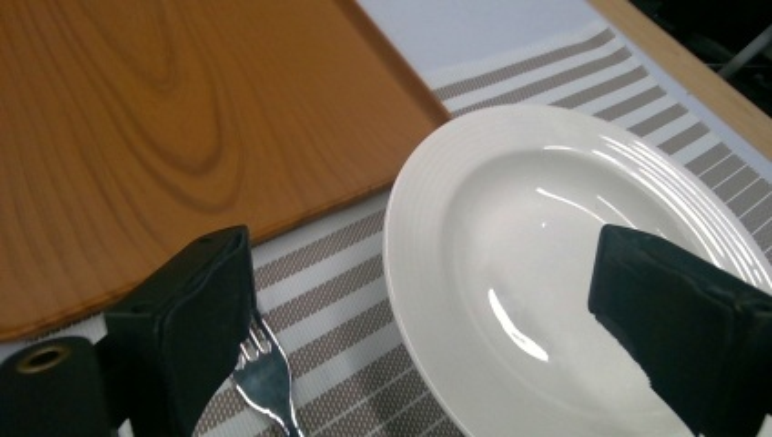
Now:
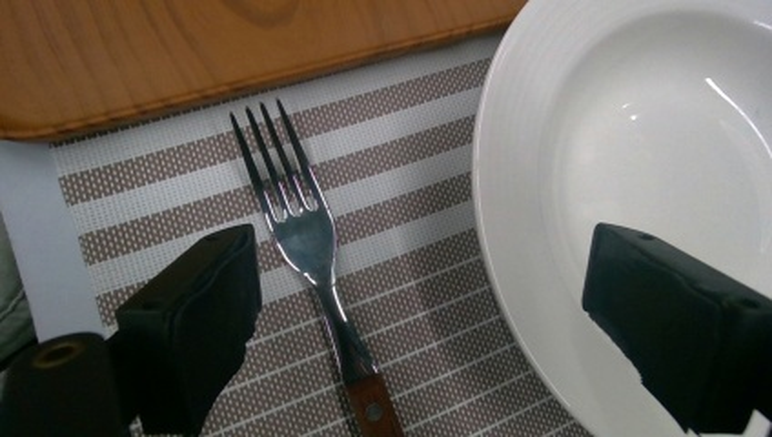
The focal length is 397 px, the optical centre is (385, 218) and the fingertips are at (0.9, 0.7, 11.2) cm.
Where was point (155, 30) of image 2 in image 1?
[125, 232]
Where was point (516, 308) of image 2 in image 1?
[449, 390]
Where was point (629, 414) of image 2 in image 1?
out of view
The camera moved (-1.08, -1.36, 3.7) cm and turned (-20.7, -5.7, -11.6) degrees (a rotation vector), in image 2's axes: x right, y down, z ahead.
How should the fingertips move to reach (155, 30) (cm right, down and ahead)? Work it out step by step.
In image 1: (125, 232)
Lens distortion: small
Without the rotation = (125, 232) rotated by (20.7, 5.7, 11.6) degrees = (178, 37)
Parallax in x = 178 − 155 = 23 px
Pixels from centre = 178 − 385 = -207 px
Depth = (focal length × move right − pixels from centre × move ahead) / parallax = (397 × (-1.08) − (-207) × 3.7) / 23 = (-428.76 − (-765.9)) / 23 = 337.14 / 23 = 14.7 cm
Right of the camera = (x − centre x) × depth / focal length = (155 − 385) × 14.7 / 397 = -8.5 cm
Down from the camera = (y − centre y) × depth / focal length = (30 − 218) × 14.7 / 397 = -7.0 cm
Offset = (right, down, depth) − fingertips = (-8.5, -7.0, 14.7) − (0.9, 0.7, 11.2) = (-9.4, -7.7, 3.5) cm
Would closing now pinch that exact spot? no
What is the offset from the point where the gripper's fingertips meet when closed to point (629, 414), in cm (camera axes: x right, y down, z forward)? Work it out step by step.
In image 1: out of view, so can't triangulate
Estimated depth ≈ 13.4 cm
Right of the camera = (x − centre x) × depth / focal length = (629 − 385) × 13.4 / 397 = 8.2 cm
Down from the camera = (y − centre y) × depth / focal length = (414 − 218) × 13.4 / 397 = 6.6 cm
Offset = (right, down, depth) − fingertips = (8.2, 6.6, 13.4) − (0.9, 0.7, 11.2) = (7.3, 5.9, 2.2) cm
Would closing now pinch that exact spot? no
